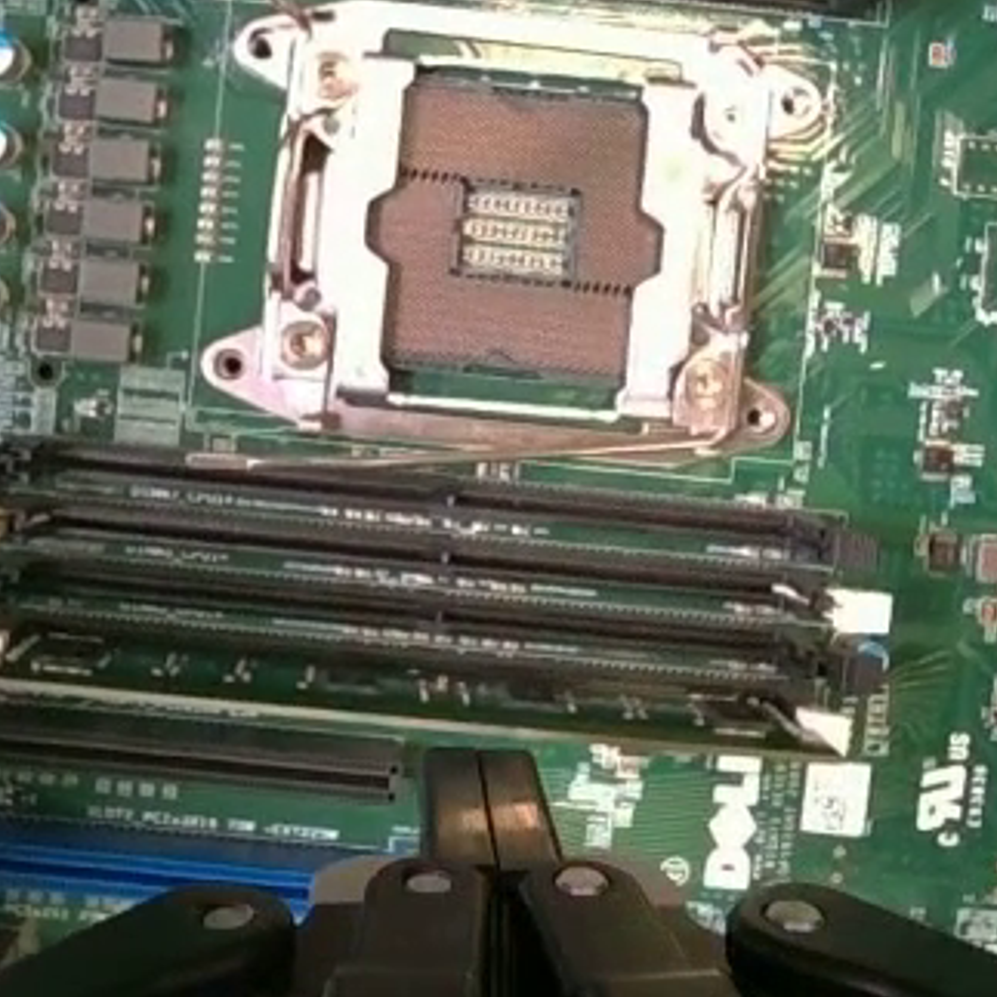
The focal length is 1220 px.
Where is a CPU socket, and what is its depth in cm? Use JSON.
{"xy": [517, 196], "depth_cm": 21.4}
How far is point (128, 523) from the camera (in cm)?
21.1
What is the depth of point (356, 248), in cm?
21.0
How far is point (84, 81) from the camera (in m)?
0.214
